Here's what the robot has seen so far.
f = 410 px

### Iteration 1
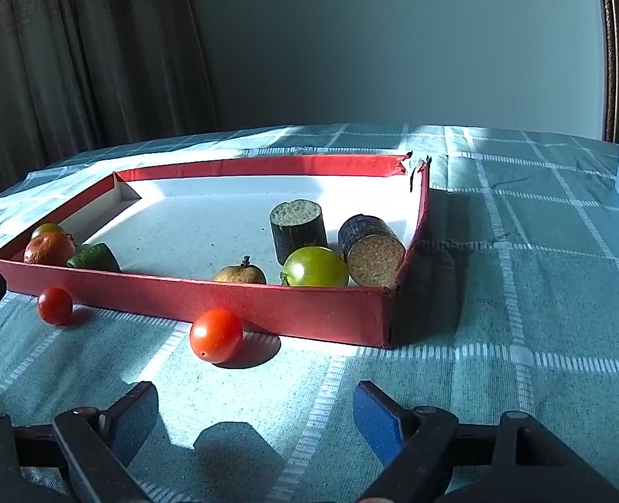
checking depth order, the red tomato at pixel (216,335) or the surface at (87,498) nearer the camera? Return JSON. {"answer": "surface at (87,498)"}
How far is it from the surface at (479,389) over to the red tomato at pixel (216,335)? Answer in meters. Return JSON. {"answer_m": 0.123}
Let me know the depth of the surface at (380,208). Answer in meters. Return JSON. {"answer_m": 0.321}
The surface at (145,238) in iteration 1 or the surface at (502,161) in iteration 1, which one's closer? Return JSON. {"answer": "surface at (145,238) in iteration 1"}

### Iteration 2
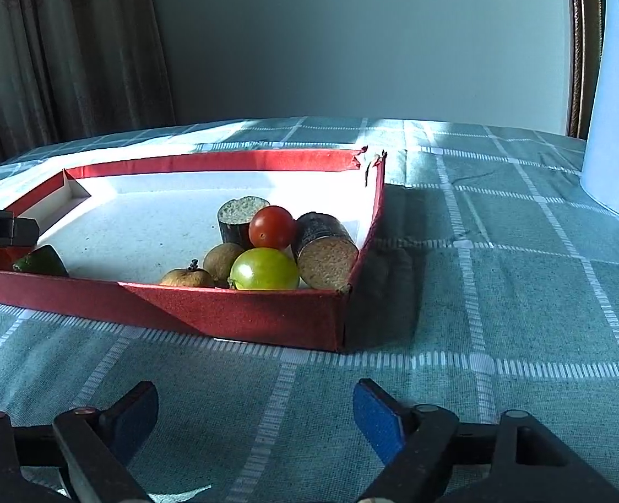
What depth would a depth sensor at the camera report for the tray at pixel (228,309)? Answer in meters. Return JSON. {"answer_m": 0.180}
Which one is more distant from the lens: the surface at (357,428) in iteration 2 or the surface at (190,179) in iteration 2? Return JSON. {"answer": "surface at (190,179) in iteration 2"}
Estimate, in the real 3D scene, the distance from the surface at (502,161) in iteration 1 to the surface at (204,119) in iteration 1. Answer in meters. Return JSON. {"answer_m": 1.164}
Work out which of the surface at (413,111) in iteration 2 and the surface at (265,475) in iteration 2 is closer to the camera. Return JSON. {"answer": "surface at (265,475) in iteration 2"}
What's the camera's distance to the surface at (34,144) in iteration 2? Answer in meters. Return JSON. {"answer_m": 0.861}
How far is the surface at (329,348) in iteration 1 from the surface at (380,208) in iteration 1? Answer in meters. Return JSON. {"answer_m": 0.154}
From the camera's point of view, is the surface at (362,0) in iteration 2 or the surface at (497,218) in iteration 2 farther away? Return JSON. {"answer": "surface at (362,0) in iteration 2"}
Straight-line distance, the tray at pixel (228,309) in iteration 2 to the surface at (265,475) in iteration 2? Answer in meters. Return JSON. {"answer_m": 0.076}
